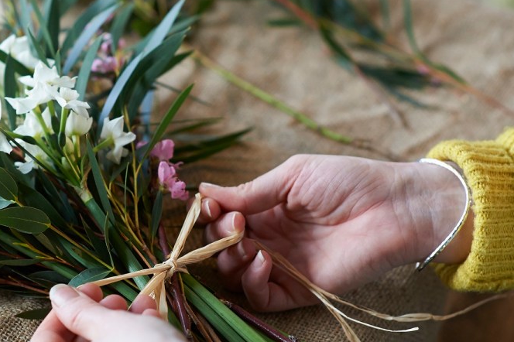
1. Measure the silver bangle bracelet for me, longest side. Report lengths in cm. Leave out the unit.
6.8
